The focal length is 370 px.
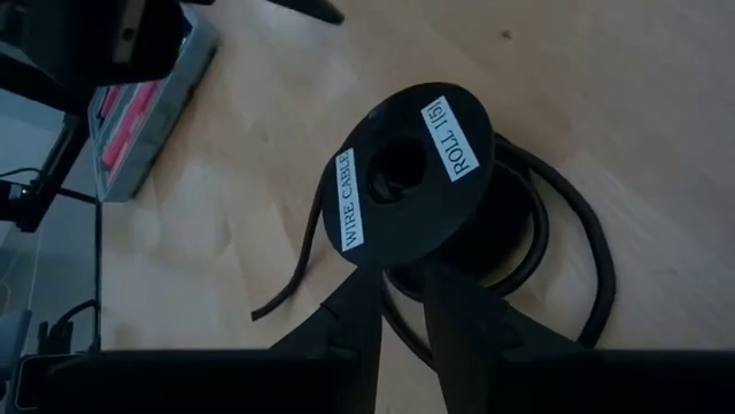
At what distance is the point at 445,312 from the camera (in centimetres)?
8.8

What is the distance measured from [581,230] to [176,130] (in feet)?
1.169

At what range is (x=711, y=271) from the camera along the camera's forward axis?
0.317ft

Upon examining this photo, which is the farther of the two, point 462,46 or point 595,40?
point 462,46

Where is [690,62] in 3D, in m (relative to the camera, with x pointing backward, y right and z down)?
(-0.111, 0.096, -0.044)

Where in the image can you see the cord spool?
(416, 174)

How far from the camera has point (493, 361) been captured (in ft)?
0.206

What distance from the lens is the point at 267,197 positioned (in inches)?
9.07

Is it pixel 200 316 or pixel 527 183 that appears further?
pixel 200 316

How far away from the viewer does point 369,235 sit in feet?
0.410

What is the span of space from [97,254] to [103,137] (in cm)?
13.6

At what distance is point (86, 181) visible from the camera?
1.730 ft

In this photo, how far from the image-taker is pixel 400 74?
0.185 m

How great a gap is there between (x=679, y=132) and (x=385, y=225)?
0.091 metres

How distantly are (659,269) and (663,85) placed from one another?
0.057 metres

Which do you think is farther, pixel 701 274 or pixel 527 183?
pixel 527 183

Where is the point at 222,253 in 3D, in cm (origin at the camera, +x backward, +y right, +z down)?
(-24.6, -9.8, 2.9)

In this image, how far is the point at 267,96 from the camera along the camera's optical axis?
0.263m
